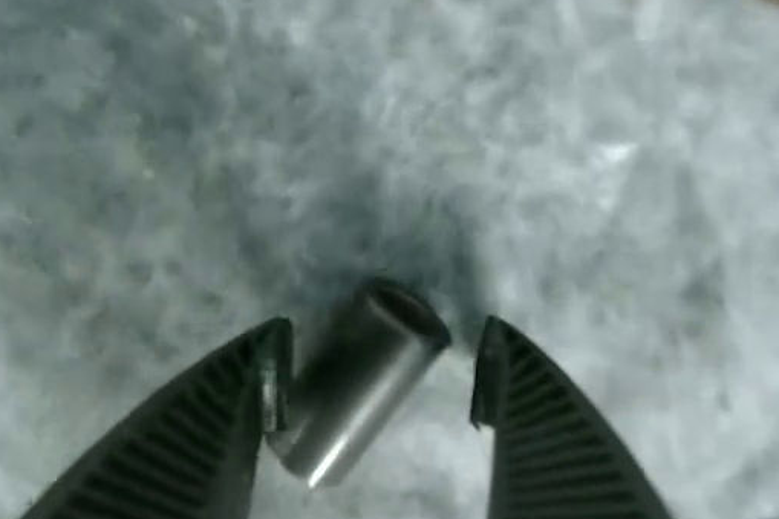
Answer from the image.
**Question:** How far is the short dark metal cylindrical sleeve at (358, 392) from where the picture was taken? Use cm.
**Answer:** Approximately 11.6cm.

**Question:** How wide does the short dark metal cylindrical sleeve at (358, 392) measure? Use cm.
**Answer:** Approximately 1.6cm.

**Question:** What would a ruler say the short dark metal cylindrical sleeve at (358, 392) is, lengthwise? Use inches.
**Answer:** About 1.4in.

